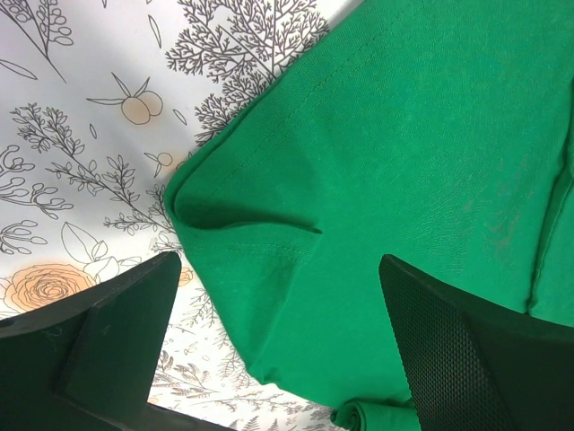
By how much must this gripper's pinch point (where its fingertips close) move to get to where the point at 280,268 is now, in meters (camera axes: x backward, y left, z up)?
(-0.046, -0.002, -0.009)

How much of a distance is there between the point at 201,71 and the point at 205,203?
0.189 feet

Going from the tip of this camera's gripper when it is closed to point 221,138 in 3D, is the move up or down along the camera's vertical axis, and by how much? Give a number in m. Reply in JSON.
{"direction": "up", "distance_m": 0.051}

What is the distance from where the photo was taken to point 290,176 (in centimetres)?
16.7

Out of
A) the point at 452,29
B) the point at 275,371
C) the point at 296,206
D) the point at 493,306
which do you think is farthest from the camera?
the point at 275,371

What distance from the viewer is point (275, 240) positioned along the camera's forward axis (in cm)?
18.4

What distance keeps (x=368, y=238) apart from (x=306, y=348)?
0.107 m

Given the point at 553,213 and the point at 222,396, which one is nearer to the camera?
the point at 553,213

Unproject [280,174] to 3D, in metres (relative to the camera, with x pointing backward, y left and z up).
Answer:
(-0.165, 0.000, 0.021)

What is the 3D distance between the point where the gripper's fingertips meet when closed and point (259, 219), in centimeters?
3.3

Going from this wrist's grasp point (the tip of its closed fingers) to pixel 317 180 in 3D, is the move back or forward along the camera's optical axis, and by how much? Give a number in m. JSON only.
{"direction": "forward", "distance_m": 0.024}

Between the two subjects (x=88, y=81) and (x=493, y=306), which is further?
(x=88, y=81)

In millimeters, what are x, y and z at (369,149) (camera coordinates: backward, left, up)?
(-171, -44, 34)

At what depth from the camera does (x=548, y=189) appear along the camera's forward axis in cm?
23.6

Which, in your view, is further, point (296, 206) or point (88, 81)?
point (296, 206)

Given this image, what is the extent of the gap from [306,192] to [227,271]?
2.29 inches

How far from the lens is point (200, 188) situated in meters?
0.156

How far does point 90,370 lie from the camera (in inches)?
3.26

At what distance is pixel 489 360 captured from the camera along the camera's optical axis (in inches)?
2.80

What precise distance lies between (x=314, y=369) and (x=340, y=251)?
13.4 centimetres

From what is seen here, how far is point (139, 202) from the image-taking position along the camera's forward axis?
6.08 inches

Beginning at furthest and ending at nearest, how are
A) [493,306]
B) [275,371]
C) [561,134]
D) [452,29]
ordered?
[275,371], [561,134], [452,29], [493,306]

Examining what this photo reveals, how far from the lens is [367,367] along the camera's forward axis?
0.319 metres

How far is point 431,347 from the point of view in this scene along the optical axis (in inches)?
3.86

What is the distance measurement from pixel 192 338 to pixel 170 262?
4.15 inches

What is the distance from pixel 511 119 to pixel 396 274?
0.124 metres

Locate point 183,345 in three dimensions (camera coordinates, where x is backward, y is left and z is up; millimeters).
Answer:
(-229, 63, -83)
